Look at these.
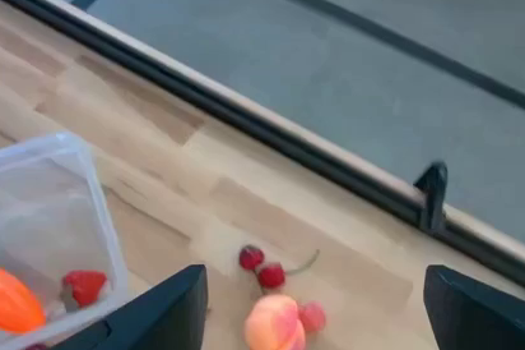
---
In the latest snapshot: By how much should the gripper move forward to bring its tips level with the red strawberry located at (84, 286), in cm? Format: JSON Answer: {"answer_cm": 23.2}
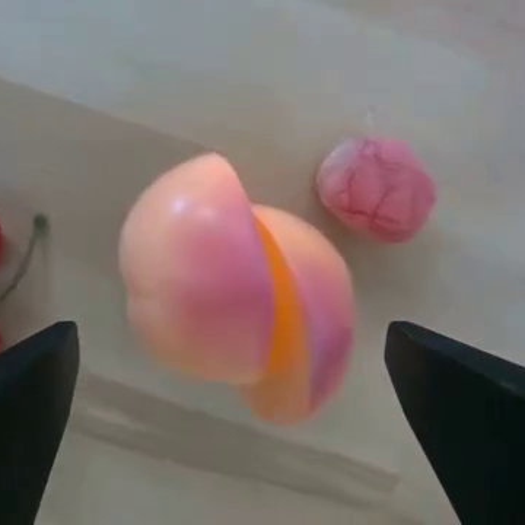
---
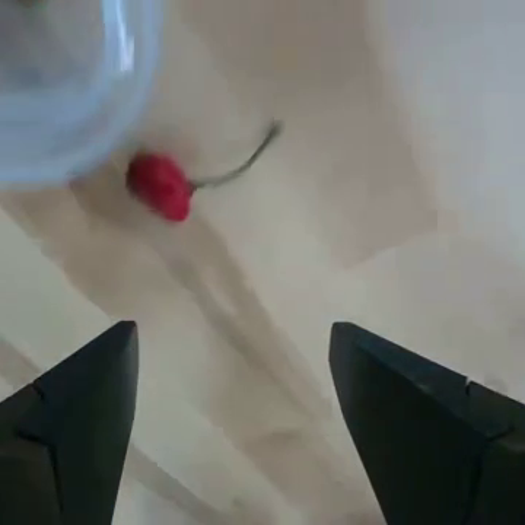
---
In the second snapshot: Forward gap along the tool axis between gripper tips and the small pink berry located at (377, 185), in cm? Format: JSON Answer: {"answer_cm": 1.5}
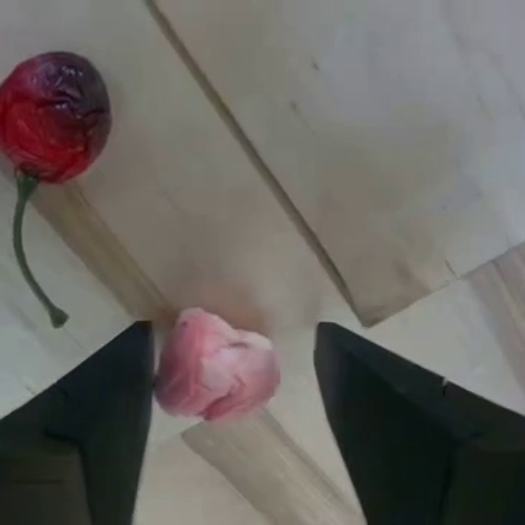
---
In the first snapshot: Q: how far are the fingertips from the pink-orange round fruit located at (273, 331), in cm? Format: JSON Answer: {"answer_cm": 24.6}
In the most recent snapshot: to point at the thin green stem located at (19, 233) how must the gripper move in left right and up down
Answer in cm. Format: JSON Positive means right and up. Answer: {"right_cm": -5.2, "up_cm": 2.4}
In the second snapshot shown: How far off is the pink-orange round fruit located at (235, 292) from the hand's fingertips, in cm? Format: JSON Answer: {"answer_cm": 1.5}
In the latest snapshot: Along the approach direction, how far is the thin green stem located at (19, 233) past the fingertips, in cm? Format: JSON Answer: {"answer_cm": 0.6}
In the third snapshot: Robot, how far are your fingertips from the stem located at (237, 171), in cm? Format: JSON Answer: {"answer_cm": 7.1}
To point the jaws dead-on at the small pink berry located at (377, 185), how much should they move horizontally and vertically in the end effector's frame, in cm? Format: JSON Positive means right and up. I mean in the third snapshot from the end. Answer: {"right_cm": 3.0, "up_cm": 3.4}
